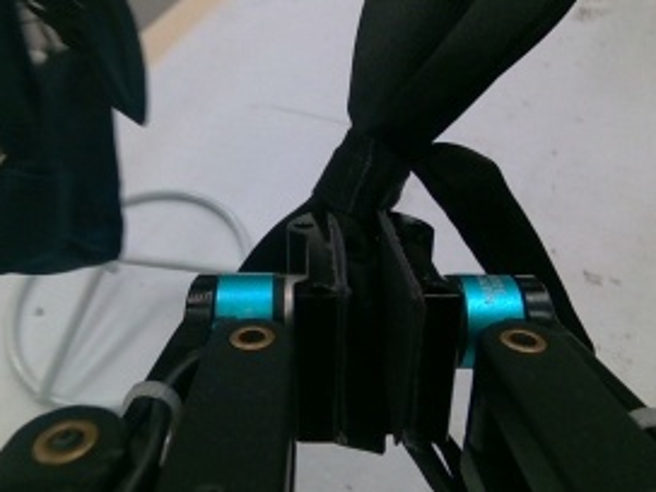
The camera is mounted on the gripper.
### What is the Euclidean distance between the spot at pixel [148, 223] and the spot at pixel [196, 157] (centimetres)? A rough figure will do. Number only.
6

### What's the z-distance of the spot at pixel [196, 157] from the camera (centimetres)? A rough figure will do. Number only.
34

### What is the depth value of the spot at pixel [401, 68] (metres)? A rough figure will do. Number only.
0.10

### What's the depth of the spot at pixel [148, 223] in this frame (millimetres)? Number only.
310

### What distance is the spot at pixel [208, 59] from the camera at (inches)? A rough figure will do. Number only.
16

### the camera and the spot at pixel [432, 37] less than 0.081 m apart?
No

